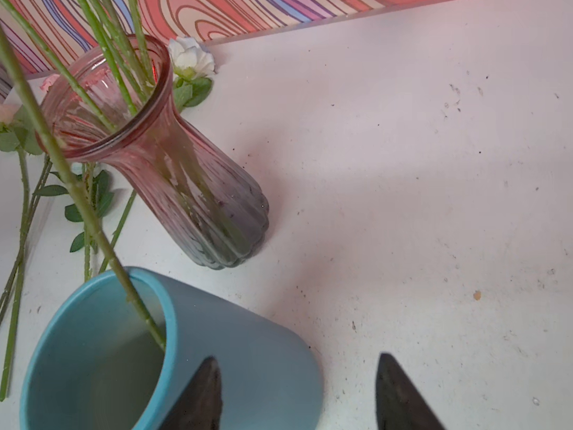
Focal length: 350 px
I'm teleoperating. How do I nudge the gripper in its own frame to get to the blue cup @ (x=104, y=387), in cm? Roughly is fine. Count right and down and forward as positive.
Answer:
(-10, +8, +5)
